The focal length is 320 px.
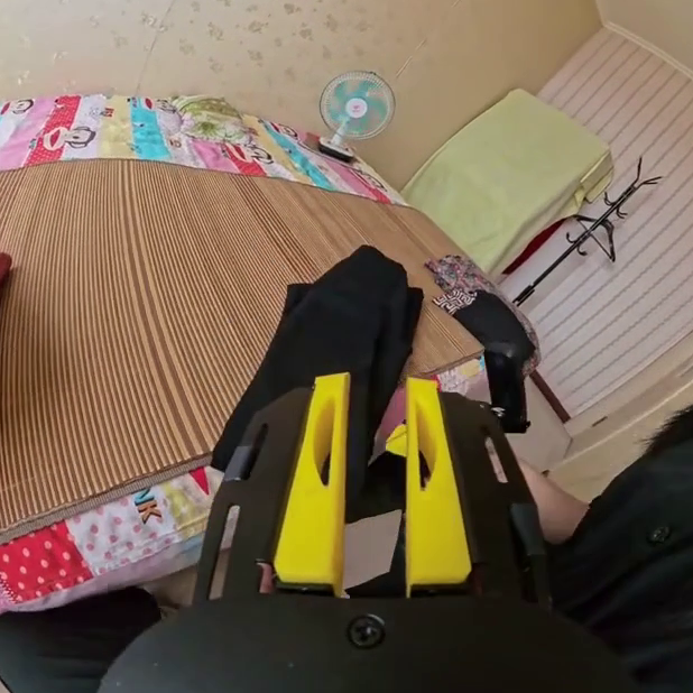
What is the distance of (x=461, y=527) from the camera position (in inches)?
2.48

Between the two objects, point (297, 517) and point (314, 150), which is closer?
point (297, 517)

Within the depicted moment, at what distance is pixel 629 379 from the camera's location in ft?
6.059

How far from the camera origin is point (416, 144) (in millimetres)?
1943

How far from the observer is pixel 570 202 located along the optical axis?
68.40 inches

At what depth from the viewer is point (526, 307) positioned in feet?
7.544

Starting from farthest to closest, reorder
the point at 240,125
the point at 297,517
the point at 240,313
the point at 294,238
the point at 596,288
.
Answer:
the point at 596,288
the point at 240,125
the point at 294,238
the point at 240,313
the point at 297,517

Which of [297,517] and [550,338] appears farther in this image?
[550,338]

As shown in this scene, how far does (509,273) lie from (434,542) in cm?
265.1

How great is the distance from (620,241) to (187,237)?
2571 mm

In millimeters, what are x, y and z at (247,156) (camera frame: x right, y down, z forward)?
(-350, -654, 972)

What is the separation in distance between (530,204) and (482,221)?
34.6cm

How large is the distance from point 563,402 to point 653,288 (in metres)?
1.218

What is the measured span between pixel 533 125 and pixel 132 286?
8.018 ft

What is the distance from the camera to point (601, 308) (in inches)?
74.67

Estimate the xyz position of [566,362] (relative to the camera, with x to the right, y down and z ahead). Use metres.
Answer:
(1.802, 0.090, 2.200)

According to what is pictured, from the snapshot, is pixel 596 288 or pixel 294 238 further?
pixel 596 288

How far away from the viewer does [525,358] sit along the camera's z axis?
86.5cm

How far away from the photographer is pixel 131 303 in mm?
408

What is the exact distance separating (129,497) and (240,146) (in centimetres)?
115.7

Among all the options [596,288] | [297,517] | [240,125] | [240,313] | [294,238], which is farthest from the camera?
[596,288]

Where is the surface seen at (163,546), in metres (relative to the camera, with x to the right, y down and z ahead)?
(-0.208, 0.207, 0.270)

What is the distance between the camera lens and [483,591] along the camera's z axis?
4.8cm
